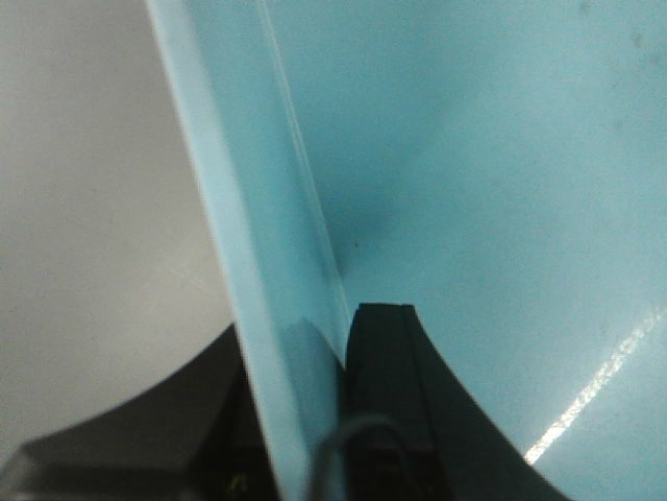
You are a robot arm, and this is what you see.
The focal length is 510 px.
Q: In this picture, how far from the camera is the spot at (363,80) in centimeters?
A: 16.5cm
Q: From the camera's viewpoint, is the spot at (437,167) closer in than the spot at (224,440)? Answer yes or no.
A: no
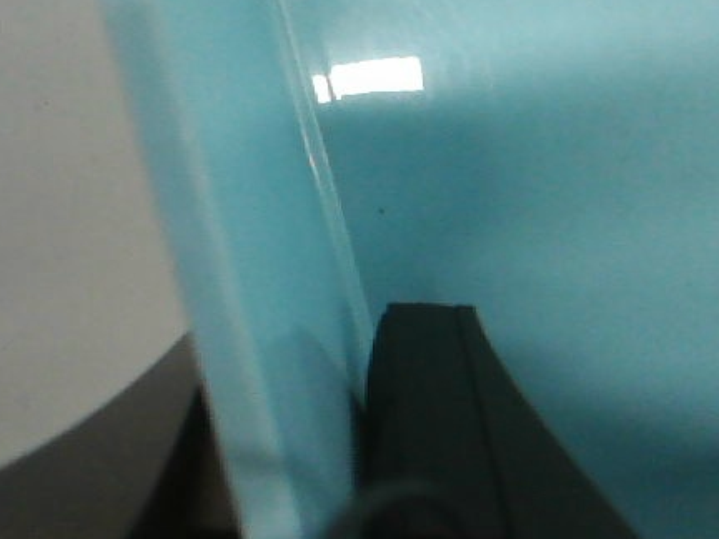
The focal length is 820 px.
Q: In this picture, how far from the camera is the spot at (448,60) in centimeters?
A: 14.3cm
Q: From the camera's viewpoint, is the spot at (253,103) closer in than the spot at (679,10)? Answer yes or no.
A: yes
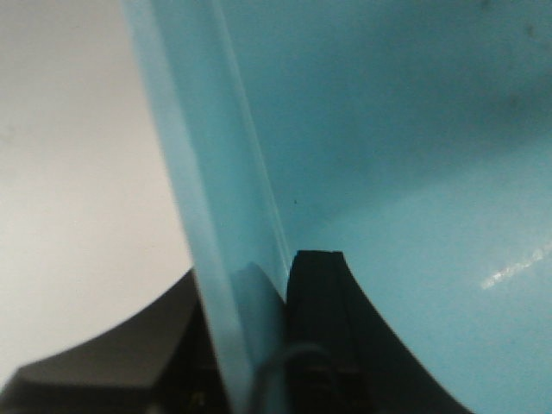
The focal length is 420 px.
Q: In this picture, how far from the camera is the spot at (279,158) in centimeters?
A: 18.2cm
Q: From the camera's viewpoint, is the spot at (549,90) closer in than the spot at (261,236)? Answer yes or no.
A: no
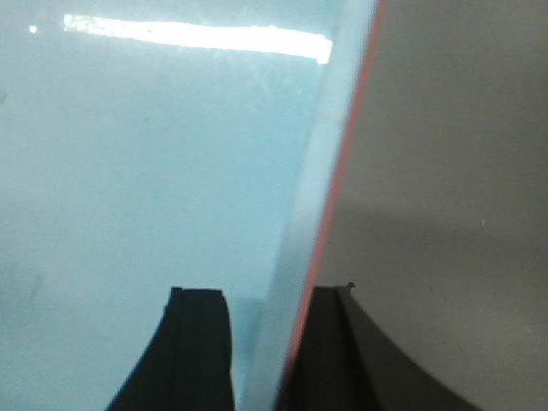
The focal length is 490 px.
Q: In this picture, how far from the camera is the spot at (12,396) in centimeters?
A: 19.6cm
